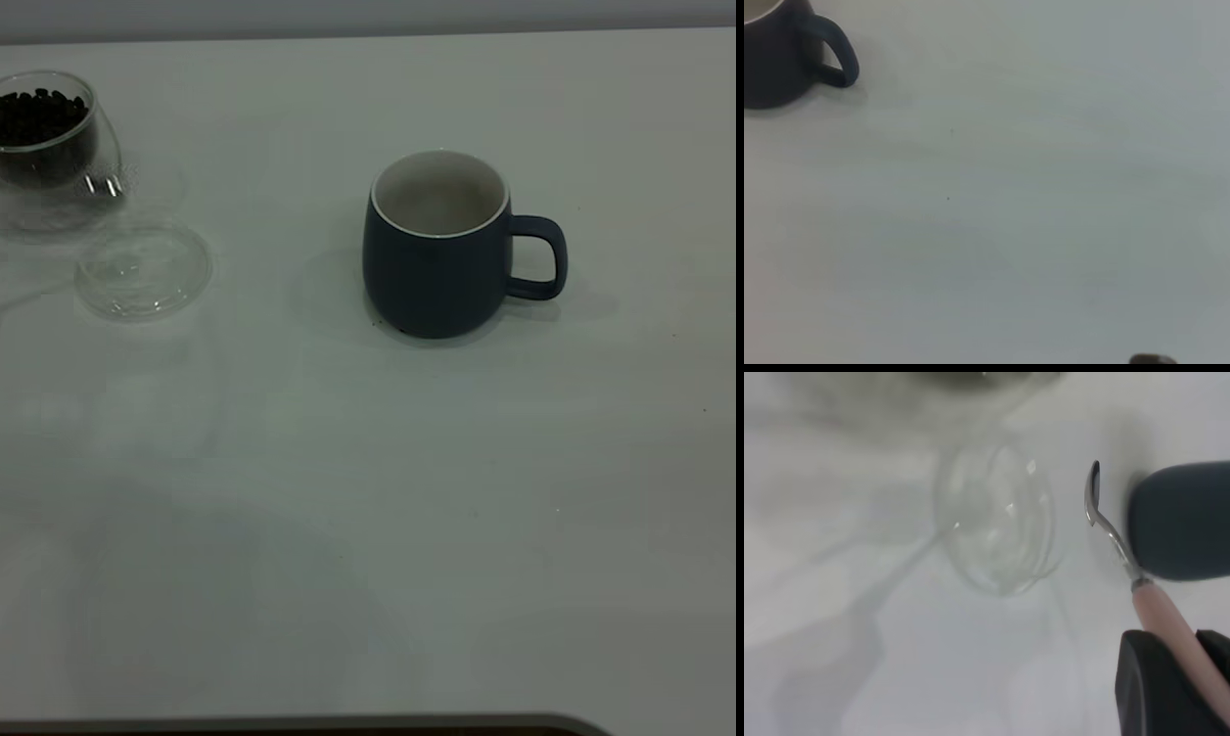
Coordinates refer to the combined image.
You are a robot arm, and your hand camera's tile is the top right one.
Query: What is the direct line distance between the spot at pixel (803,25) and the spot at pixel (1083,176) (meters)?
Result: It's about 0.217 meters.
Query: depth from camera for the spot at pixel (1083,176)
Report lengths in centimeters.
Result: About 53.5 centimeters from the camera.
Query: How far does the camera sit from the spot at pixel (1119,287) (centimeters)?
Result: Roughly 49.3 centimeters from the viewpoint.
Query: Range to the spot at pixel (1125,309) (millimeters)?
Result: The spot at pixel (1125,309) sits about 485 millimeters away.
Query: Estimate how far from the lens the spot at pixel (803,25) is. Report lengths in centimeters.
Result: Depth: 51.5 centimeters.
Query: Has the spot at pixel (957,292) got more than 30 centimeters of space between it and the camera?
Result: Yep
